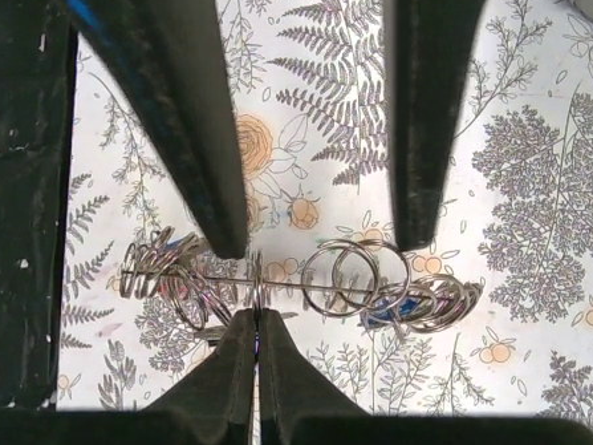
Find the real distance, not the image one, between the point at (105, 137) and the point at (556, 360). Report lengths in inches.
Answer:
approx. 11.8 inches
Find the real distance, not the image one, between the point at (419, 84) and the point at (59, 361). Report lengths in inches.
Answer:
approx. 12.8 inches
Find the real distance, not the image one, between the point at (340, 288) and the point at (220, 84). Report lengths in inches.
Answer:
approx. 9.1 inches
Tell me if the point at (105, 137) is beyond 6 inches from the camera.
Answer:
yes
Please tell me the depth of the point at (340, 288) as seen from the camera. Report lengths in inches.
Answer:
approx. 12.0 inches
